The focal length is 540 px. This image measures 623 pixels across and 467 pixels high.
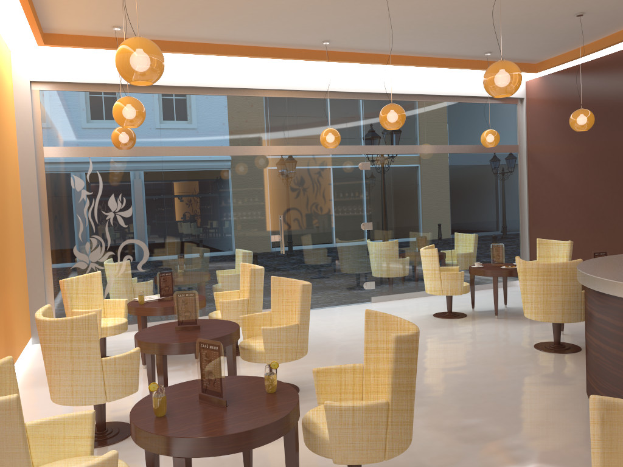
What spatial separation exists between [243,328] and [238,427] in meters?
2.60

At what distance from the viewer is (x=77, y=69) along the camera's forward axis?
7309mm

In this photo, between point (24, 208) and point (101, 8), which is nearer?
point (101, 8)

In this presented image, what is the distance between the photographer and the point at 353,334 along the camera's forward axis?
22.9 feet

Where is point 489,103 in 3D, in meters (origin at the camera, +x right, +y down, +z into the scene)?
(3.24, -2.36, 9.82)

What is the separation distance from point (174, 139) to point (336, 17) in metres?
2.90

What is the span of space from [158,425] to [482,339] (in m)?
4.77

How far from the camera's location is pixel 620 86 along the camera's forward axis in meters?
8.12

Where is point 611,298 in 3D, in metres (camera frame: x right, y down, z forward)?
(2.05, 0.45, 3.69)

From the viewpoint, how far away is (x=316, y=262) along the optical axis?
28.6 ft

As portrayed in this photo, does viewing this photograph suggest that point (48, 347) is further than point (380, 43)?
No

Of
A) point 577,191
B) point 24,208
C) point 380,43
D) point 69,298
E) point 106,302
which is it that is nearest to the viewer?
point 69,298

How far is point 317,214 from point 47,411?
198 inches

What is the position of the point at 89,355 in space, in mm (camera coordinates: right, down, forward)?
(-1547, 849, 3754)

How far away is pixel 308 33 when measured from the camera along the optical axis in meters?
7.24

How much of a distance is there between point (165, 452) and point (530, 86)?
9.52 metres

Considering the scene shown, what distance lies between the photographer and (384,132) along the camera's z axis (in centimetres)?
909

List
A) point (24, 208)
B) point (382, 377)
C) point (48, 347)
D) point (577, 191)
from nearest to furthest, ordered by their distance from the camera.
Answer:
point (382, 377)
point (48, 347)
point (24, 208)
point (577, 191)

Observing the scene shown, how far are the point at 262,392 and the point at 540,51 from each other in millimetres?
7945

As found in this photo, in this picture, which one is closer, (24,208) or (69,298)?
(69,298)

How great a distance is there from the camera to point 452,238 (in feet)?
31.6

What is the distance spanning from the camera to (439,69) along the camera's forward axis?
356 inches

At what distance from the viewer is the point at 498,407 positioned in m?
4.34
